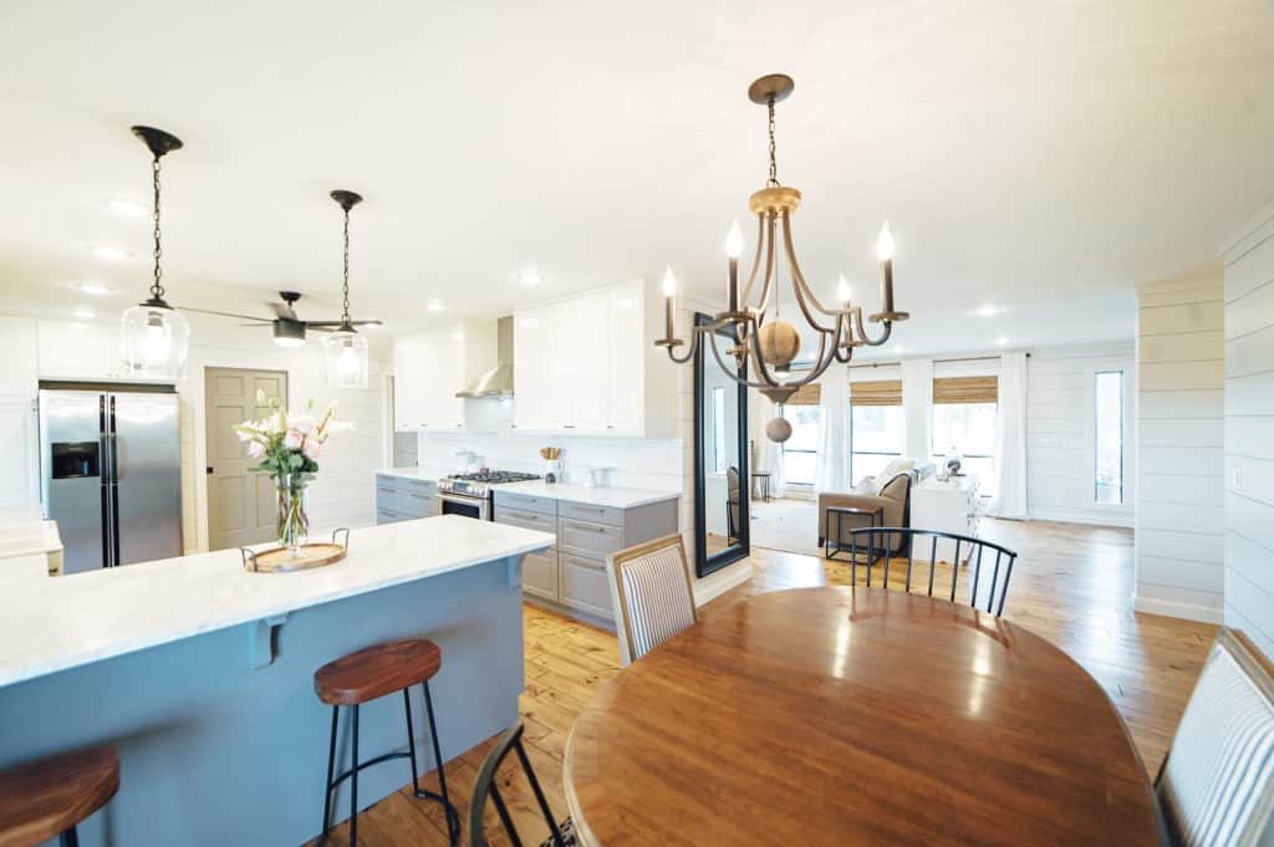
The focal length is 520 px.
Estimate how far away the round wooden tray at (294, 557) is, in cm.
191.6
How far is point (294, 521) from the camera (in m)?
1.94
